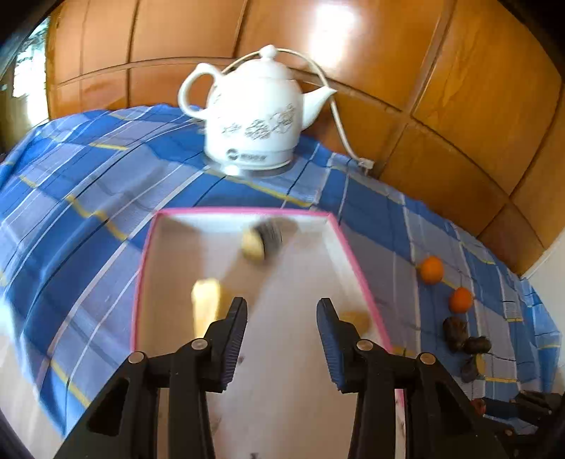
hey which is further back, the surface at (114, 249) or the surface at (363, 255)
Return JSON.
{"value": "surface at (363, 255)"}
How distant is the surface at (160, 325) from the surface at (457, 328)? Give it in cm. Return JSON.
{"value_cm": 32.2}
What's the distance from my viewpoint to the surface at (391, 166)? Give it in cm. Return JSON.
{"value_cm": 41.6}
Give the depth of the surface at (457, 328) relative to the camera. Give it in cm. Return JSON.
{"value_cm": 18.9}
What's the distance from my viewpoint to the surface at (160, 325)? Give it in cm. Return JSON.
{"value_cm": 14.4}
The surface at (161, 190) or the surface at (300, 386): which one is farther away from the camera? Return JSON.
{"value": "surface at (161, 190)"}
